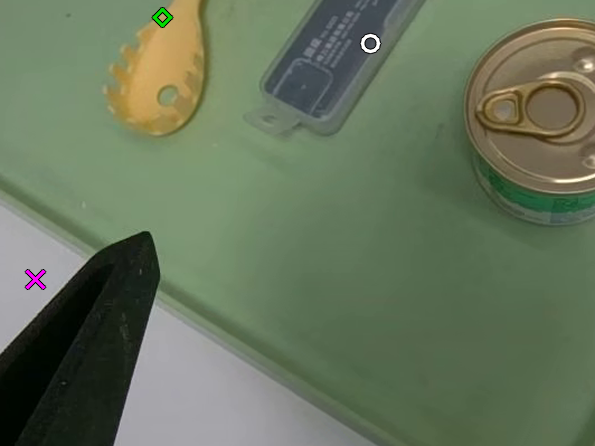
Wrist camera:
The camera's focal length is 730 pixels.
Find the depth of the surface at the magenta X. Around 31.2 cm.
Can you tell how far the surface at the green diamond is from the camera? It's about 32.3 cm away.
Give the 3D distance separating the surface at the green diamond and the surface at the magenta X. Approximately 12.3 cm.
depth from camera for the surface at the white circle Its depth is about 29.2 cm.
